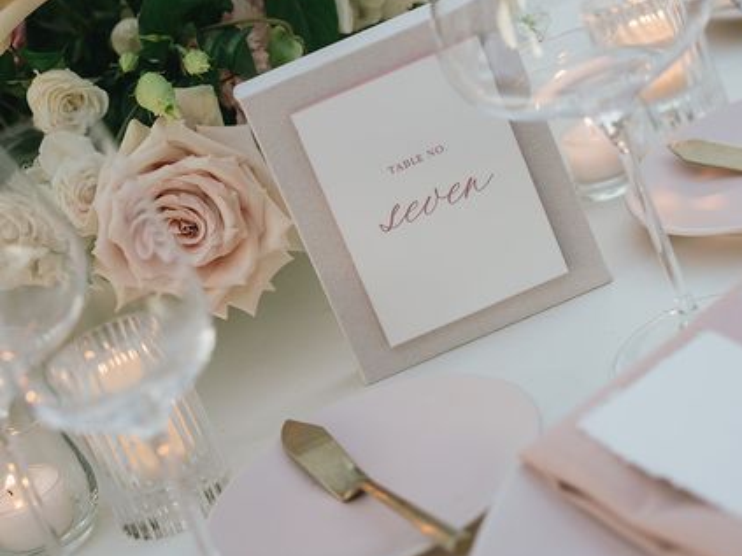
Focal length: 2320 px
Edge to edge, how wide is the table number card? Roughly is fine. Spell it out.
fourteen centimetres
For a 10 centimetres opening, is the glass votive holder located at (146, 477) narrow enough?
yes
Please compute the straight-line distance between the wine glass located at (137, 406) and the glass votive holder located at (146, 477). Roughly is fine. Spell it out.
twelve centimetres
